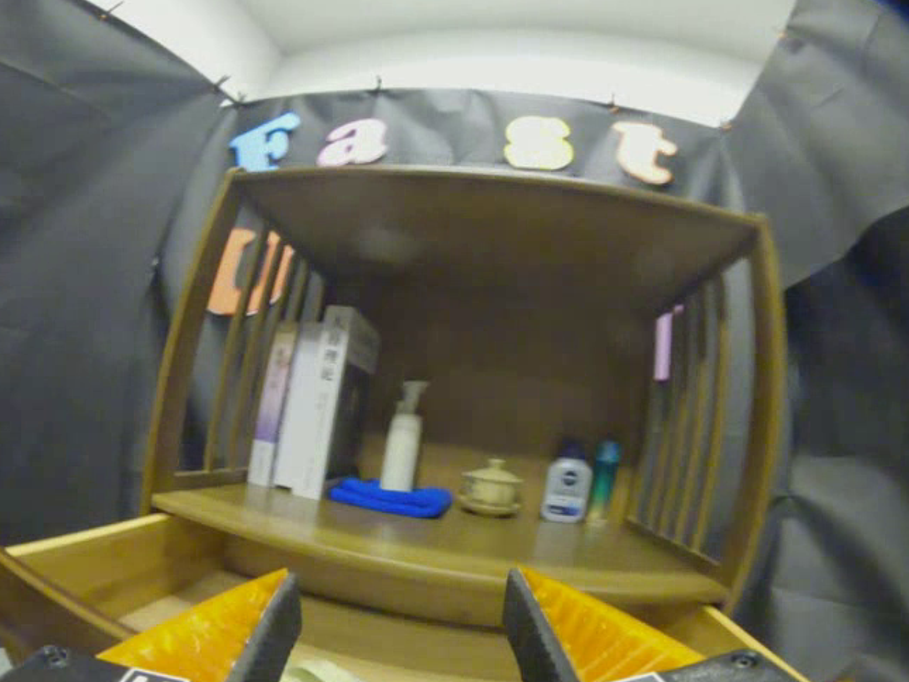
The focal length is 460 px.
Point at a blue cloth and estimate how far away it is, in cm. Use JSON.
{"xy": [389, 498], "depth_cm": 52.7}
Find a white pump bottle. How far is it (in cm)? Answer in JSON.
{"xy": [402, 440], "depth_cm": 64.1}
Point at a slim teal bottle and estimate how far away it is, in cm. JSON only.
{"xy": [603, 475], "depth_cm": 60.6}
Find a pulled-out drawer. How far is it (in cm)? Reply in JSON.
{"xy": [95, 557], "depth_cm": 27.6}
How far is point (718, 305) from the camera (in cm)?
41.2
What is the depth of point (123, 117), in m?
0.877
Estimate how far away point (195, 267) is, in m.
0.386
